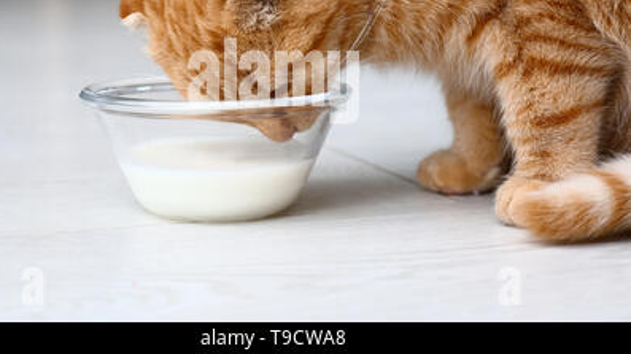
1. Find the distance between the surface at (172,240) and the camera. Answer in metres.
0.633 metres.
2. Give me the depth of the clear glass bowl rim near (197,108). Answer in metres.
0.625 metres.
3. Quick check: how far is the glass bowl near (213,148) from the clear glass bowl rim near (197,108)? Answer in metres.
0.051 metres.
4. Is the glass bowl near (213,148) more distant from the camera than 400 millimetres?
Yes.
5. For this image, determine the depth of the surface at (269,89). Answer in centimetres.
65.3 centimetres.
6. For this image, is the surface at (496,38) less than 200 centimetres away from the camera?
Yes.
